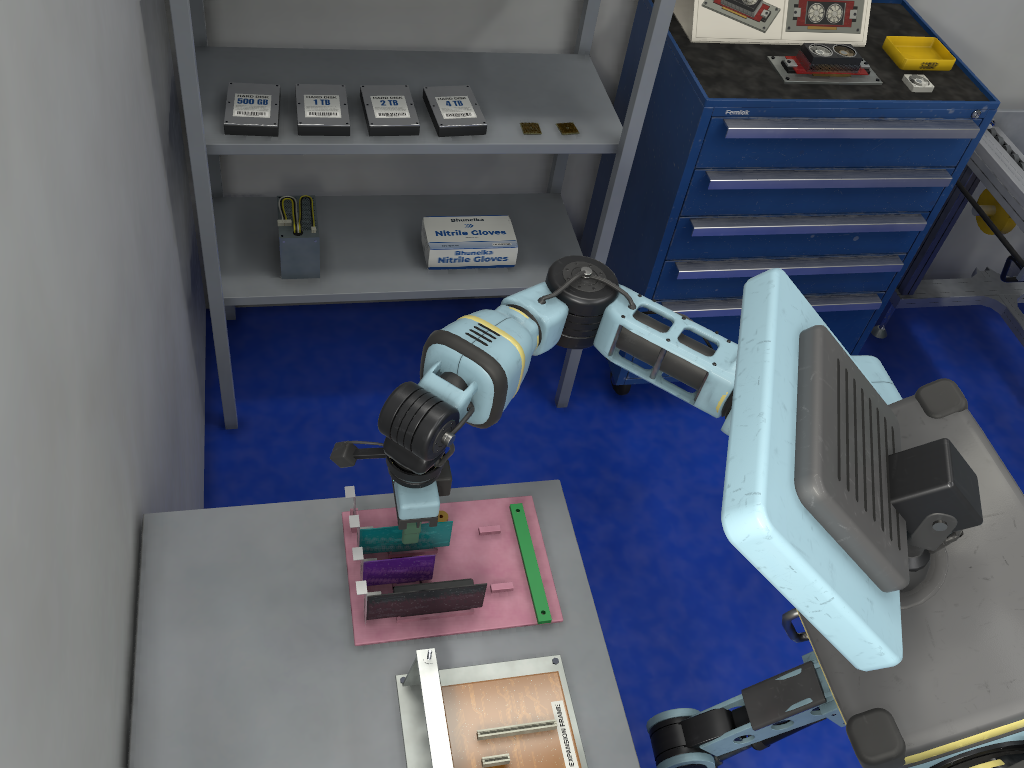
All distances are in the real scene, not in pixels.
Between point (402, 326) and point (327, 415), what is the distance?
0.388m

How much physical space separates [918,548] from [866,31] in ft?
5.355

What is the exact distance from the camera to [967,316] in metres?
3.123

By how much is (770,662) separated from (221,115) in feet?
5.448

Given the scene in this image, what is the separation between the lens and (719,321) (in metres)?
2.423

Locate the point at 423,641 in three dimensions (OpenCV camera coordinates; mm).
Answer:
(-112, 324, 1224)

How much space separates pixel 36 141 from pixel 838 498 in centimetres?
74.4

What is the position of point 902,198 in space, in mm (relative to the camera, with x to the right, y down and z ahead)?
(895, -425, 2226)

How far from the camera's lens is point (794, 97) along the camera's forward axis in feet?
6.522

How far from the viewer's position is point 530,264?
2358 mm

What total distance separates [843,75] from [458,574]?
140.8cm

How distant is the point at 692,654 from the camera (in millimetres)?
2179

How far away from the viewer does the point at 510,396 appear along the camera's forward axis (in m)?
1.162

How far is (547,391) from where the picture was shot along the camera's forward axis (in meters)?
2.658

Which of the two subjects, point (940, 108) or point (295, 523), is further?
point (940, 108)

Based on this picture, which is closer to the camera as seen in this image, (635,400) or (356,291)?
(356,291)

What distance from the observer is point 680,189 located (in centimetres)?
207.5

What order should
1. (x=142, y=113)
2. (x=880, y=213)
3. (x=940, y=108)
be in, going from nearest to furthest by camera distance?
1. (x=142, y=113)
2. (x=940, y=108)
3. (x=880, y=213)

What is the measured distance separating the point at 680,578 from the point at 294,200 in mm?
1260

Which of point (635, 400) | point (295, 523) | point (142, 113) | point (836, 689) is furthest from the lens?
point (635, 400)

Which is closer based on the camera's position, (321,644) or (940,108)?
(321,644)

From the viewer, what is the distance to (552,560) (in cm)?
133.0

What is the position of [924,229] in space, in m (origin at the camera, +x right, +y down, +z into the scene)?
(0.985, -0.369, 2.318)
